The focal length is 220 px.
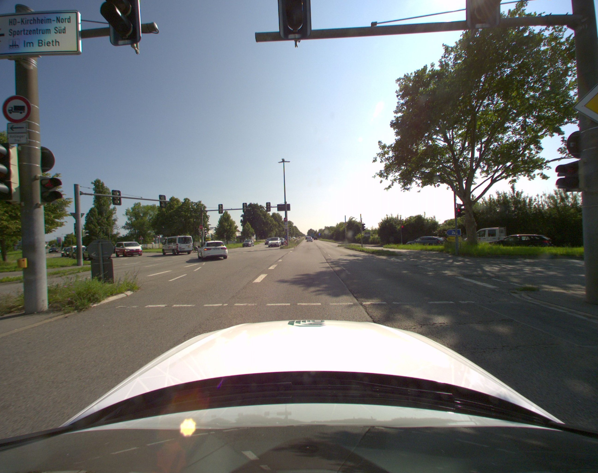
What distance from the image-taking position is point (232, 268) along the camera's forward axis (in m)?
11.5

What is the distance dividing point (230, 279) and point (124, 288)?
9.88 ft

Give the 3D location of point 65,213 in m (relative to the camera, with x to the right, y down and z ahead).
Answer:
(-19.53, -1.79, 18.37)

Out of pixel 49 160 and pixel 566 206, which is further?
pixel 566 206

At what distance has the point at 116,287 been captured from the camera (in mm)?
5986

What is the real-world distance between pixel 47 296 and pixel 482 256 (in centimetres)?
1765

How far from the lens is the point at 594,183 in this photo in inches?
180

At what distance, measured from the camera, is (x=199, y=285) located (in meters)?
7.31

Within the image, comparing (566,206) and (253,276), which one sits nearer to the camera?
(253,276)

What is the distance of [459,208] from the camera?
1363 cm

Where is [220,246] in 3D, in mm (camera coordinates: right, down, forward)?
(-5988, 805, 16266)

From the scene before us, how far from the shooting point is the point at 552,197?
25.1 meters

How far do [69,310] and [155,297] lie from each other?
5.15ft

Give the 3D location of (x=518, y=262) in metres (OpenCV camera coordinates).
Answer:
(9.86, 1.24, 10.25)

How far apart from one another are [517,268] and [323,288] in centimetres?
814

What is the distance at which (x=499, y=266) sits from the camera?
930cm

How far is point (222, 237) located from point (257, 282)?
68185 millimetres

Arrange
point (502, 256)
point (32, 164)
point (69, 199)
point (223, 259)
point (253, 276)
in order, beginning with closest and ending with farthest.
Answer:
point (32, 164) → point (253, 276) → point (502, 256) → point (223, 259) → point (69, 199)

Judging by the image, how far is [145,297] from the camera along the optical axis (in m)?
5.96

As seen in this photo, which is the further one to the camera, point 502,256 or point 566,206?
point 566,206

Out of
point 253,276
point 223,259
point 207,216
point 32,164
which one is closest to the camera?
point 32,164

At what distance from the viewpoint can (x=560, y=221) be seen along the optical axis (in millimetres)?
23145

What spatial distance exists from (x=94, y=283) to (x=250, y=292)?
3.71m
